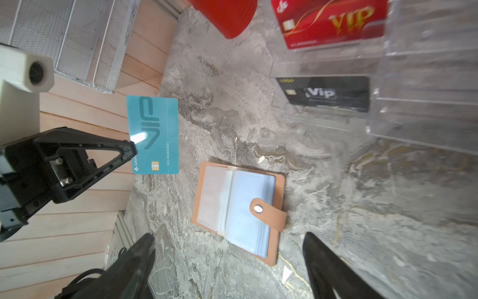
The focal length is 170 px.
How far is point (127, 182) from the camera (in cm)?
60.7
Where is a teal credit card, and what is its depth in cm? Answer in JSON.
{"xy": [151, 112], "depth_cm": 18.2}
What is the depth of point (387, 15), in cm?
12.7
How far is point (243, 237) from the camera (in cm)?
23.0
